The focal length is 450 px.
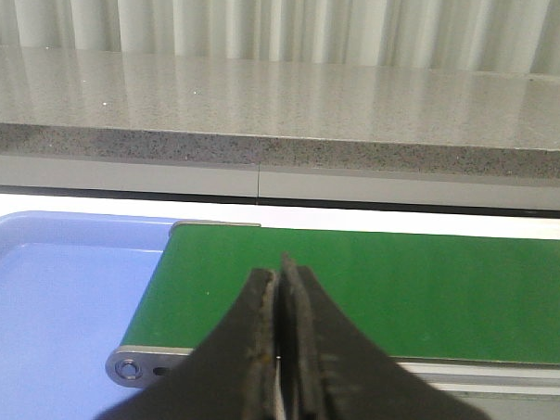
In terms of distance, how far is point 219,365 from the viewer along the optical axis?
0.072m

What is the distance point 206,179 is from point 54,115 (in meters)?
0.211

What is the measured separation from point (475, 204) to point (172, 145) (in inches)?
15.55

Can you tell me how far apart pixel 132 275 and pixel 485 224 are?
0.422 m

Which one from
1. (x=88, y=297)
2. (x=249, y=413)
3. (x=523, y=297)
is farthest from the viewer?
(x=88, y=297)

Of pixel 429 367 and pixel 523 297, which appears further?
pixel 523 297

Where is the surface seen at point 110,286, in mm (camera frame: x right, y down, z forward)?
(-154, 70, 419)

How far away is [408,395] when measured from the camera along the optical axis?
2.53 inches

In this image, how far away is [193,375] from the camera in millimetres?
69

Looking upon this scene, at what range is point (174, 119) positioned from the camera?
23.34 inches

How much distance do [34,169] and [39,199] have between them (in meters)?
0.040

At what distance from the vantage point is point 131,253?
18.48 inches

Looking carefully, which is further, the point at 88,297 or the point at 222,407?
the point at 88,297

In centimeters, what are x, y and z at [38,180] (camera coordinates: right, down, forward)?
(-31.3, -3.9, 59.1)

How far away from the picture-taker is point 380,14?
38.98 inches

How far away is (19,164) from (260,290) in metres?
0.581

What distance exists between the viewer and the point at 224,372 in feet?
0.232

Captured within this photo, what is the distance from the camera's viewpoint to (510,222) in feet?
1.901

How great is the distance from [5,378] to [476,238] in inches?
15.00

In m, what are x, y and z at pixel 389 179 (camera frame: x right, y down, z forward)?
(0.140, -0.039, 0.580)

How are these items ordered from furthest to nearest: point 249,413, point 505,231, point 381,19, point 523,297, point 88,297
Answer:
point 381,19 → point 505,231 → point 88,297 → point 523,297 → point 249,413

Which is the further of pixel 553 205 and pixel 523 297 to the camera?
pixel 553 205

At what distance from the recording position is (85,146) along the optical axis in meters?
0.562
